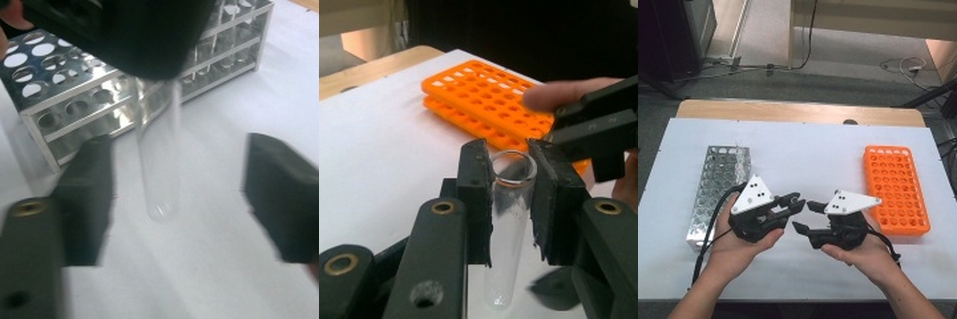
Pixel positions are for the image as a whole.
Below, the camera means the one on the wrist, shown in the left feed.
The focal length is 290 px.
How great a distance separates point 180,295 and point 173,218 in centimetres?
5.4

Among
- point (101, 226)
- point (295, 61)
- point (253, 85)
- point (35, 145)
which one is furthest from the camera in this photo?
point (295, 61)

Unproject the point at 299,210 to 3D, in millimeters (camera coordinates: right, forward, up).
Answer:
(37, 77, -14)

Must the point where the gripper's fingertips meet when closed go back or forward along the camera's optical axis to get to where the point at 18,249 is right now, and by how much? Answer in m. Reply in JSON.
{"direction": "back", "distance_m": 0.054}

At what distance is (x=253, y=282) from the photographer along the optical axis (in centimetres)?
18.6

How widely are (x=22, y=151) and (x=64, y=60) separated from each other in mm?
98

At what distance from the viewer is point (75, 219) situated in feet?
0.25

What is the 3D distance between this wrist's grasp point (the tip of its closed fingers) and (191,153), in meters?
0.14

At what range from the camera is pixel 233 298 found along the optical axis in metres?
0.18

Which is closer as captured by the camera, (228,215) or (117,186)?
(228,215)

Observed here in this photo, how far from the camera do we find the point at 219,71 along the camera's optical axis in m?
0.30

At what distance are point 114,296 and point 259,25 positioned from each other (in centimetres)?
27.5

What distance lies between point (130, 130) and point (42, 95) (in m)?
0.09

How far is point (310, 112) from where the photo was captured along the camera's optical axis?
0.909 feet

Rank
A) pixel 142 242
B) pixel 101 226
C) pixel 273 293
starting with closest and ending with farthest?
pixel 101 226
pixel 273 293
pixel 142 242

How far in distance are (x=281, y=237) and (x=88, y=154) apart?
0.211 ft

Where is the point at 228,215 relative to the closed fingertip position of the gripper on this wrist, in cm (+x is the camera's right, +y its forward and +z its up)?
(4.2, 10.3, -3.6)

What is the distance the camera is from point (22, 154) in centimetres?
26.8

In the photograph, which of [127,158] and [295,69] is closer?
[127,158]

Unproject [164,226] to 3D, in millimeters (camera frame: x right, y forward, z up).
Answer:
(3, 214, -50)

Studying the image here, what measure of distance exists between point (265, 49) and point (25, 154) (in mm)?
292

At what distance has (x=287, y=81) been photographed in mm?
307

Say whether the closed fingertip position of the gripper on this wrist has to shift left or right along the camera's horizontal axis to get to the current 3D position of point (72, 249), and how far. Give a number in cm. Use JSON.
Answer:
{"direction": "left", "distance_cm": 3.3}

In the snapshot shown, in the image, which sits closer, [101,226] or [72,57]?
[101,226]

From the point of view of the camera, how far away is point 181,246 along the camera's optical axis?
20.4 cm

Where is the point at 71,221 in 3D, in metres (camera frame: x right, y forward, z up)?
(-0.023, 0.077, -0.016)

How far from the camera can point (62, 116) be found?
0.23 meters
